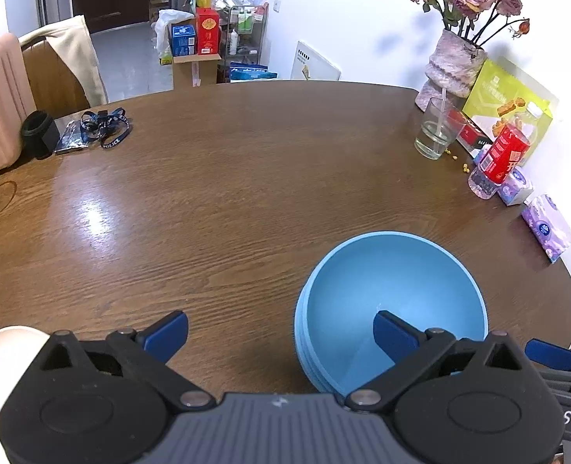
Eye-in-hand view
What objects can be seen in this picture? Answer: Blue tub, bottle with red label, drinking glass, vase of flowers, tissue packs, cable, chairs, boxes, gripper
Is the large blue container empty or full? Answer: Empty
What is the distance between the camera and the surface at <147, 220>? Tell me briefly. Answer: Looks like 341 mm.
Could you tell me how far apart the wooden table located at <223, 185> and the surface at <234, 343> really are? Tell me briefly. Answer: ~217 mm
What's the range from the camera to the wooden table located at <223, 185>? Tell me briefly. Answer: 395 mm or so.
Say how much deeper the surface at <143, 29> sits than the surface at <386, 169>. Tell me briefly. Answer: 2561 mm, approximately.
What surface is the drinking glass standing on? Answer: A brown wooden table
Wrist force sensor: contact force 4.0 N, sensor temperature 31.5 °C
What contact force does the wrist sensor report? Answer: 4.0 N
